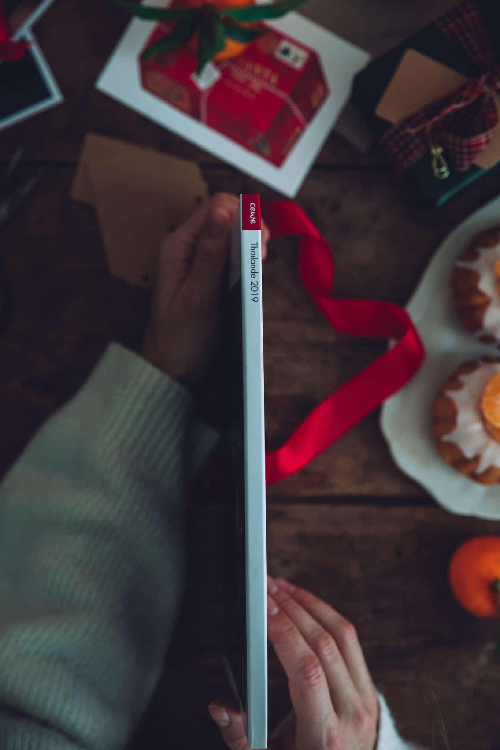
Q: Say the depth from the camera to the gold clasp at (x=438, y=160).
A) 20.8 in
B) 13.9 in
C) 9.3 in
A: A
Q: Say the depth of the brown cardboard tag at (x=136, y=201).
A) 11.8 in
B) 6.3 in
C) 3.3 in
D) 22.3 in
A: D
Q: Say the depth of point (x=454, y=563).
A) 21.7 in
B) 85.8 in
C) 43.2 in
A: A
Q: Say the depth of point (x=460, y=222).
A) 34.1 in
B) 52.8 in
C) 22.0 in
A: C
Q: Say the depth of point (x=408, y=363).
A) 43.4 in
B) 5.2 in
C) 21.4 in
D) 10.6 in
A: C
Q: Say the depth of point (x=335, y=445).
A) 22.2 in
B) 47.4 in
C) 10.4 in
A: A
